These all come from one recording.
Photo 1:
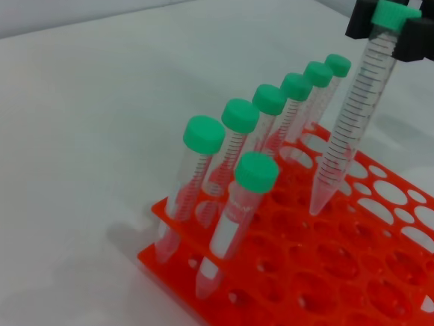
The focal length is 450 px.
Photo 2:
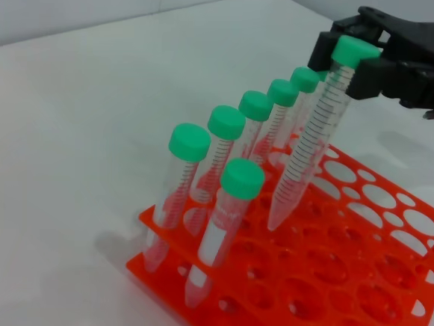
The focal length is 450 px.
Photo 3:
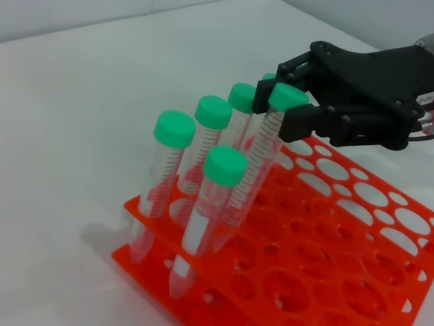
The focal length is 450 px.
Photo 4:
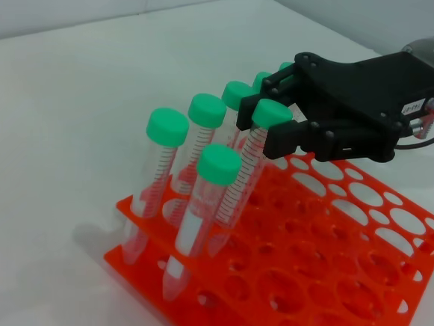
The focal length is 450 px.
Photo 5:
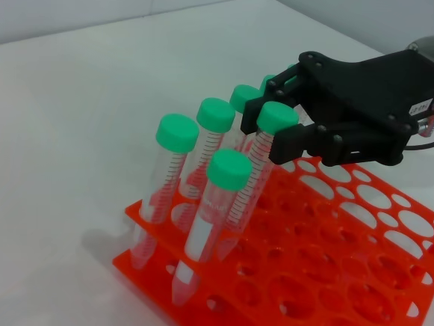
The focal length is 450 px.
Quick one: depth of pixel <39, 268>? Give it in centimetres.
27.4 cm
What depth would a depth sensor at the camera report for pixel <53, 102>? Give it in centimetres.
41.2 cm
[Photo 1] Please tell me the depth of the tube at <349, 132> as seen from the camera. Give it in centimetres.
29.4 cm
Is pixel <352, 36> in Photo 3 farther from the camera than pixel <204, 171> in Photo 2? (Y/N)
Y
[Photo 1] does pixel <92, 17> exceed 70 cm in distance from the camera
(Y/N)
N
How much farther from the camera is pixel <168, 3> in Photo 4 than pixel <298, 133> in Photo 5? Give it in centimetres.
44.0 cm
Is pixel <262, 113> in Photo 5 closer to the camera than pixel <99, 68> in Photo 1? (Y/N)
Y
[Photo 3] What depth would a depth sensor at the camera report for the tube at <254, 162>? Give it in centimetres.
28.5 cm
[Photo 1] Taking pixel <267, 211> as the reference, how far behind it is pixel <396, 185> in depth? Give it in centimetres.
9.1 cm
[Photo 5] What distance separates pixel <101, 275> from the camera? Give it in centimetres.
28.3 cm
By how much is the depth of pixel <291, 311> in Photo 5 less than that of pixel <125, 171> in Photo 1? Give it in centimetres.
10.0 cm
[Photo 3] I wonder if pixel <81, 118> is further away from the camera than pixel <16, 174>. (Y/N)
Y
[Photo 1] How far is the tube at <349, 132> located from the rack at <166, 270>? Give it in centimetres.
14.7 cm
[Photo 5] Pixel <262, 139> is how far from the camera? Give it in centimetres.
26.2 cm
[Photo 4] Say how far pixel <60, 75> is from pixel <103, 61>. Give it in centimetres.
6.5 cm
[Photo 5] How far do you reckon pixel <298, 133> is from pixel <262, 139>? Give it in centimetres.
2.5 cm
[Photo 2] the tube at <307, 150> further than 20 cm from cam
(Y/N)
Y
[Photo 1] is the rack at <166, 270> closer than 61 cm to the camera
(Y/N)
Y
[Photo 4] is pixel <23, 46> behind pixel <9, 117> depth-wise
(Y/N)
Y
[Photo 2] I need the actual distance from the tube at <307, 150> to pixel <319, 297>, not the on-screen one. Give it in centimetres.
8.9 cm
